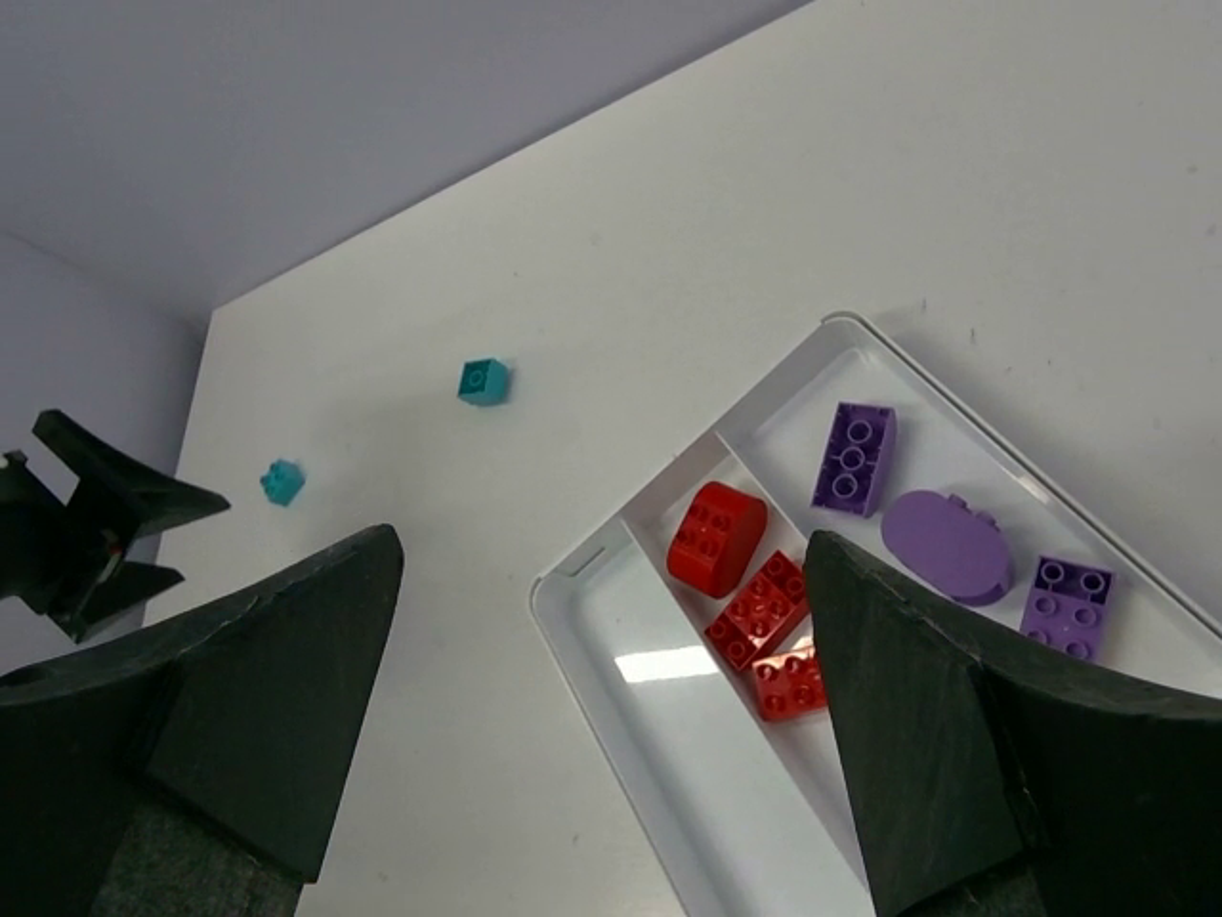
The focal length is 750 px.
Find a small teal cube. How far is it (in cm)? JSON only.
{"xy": [485, 377], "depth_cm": 59.3}
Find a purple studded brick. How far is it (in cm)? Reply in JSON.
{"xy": [951, 545], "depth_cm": 36.0}
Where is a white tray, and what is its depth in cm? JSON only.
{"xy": [739, 801], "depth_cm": 40.3}
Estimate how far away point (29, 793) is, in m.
0.06
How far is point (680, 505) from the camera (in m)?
0.48
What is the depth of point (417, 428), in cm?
64.9
